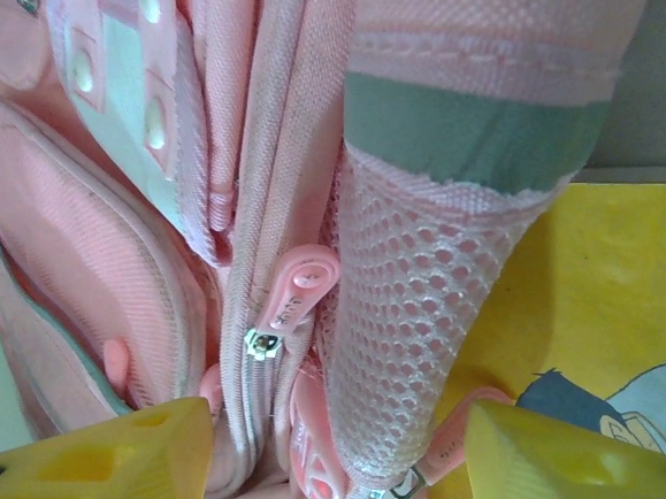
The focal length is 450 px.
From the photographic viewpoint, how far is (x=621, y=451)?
69mm

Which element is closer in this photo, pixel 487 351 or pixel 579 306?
pixel 579 306

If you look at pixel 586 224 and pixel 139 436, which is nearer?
pixel 139 436

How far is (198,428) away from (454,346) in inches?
2.01

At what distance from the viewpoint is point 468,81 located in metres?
0.060

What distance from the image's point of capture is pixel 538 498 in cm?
6.1

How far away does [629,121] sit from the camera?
9.9 cm

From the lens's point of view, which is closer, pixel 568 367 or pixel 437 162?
pixel 437 162

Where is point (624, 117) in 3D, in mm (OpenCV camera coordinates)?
(64, -29, 100)

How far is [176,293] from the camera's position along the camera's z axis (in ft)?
0.490

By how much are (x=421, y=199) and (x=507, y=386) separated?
78mm

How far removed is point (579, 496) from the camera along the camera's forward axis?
58mm

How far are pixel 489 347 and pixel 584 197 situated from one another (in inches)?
1.91

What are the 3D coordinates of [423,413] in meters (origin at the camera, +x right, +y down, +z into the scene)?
(0.018, 0.033, 0.089)

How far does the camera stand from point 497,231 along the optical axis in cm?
6.7

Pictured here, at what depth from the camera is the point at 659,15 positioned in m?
0.092

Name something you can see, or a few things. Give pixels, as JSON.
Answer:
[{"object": "mesh side pocket", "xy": [408, 328]}]

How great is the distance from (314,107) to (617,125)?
6.8 cm
